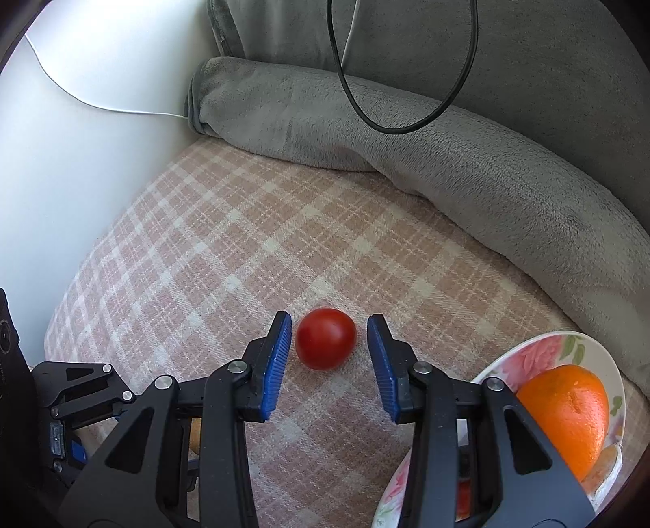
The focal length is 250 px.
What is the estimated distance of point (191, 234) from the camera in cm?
19.5

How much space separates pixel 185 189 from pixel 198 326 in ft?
0.510

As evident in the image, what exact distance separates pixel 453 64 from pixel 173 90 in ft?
1.044

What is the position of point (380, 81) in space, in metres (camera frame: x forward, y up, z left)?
(0.164, 0.142, -0.043)

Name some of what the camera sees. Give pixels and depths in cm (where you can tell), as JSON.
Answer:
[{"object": "orange", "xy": [569, 406]}, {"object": "red tomato", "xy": [326, 338], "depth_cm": 11.6}, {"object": "flowered bowl", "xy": [569, 345]}, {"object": "white wall", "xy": [81, 163]}, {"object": "black cable", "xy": [361, 113]}, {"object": "rolled grey blanket", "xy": [447, 163], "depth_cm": 12.7}]

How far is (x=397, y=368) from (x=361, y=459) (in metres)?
0.078

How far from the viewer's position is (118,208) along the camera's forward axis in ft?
0.820

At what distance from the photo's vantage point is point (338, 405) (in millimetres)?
120

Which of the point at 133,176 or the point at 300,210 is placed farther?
the point at 133,176

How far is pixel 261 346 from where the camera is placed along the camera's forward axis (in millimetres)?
92

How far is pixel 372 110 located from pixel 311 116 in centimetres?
5.9

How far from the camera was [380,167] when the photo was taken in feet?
0.550

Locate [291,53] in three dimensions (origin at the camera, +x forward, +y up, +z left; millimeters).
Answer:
(190, 206, 35)

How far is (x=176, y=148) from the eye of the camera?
279mm

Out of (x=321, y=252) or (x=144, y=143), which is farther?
(x=144, y=143)

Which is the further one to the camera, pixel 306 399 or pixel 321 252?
pixel 321 252

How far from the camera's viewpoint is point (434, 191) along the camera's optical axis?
0.149 meters
